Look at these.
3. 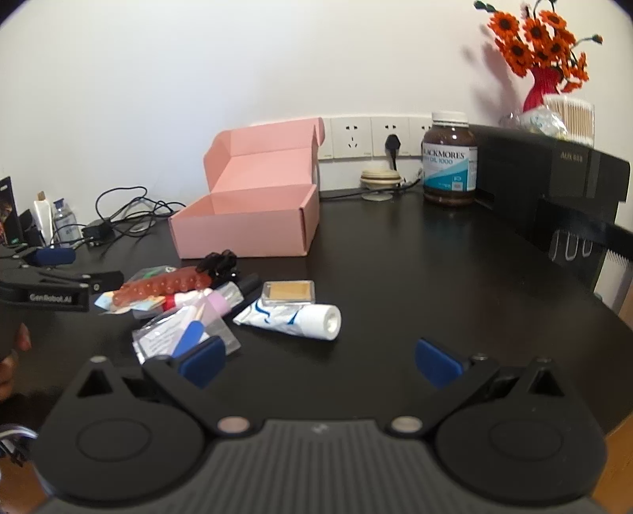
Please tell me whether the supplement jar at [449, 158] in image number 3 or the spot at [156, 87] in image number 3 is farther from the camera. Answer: The spot at [156, 87] in image number 3
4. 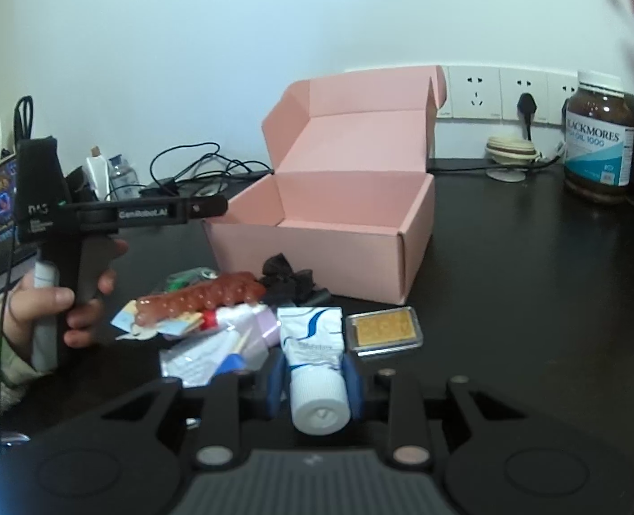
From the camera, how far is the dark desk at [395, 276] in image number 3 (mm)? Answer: 277 mm
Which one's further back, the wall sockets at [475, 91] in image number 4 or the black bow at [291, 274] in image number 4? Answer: The wall sockets
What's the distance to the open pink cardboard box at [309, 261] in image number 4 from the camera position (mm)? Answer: 235 mm
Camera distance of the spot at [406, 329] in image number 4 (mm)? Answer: 197 mm
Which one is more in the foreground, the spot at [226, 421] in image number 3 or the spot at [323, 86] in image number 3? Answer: The spot at [226, 421] in image number 3
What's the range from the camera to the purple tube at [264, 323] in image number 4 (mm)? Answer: 205 mm
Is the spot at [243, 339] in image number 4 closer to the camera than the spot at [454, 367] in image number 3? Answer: No
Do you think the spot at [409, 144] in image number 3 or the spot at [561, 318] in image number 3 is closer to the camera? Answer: The spot at [561, 318] in image number 3
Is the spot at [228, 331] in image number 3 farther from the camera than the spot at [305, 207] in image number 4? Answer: No
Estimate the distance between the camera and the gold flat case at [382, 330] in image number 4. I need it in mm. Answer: 201 mm
